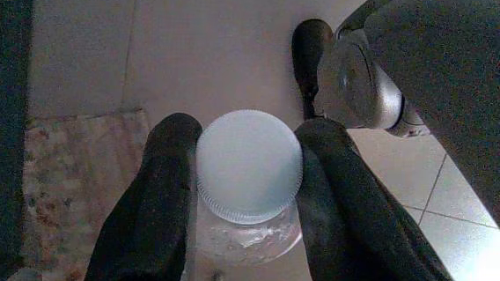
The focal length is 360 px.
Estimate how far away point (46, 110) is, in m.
0.68
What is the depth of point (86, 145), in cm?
67.4
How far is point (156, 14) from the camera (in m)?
0.62
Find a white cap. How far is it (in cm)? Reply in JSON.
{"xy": [248, 152], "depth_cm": 8.8}
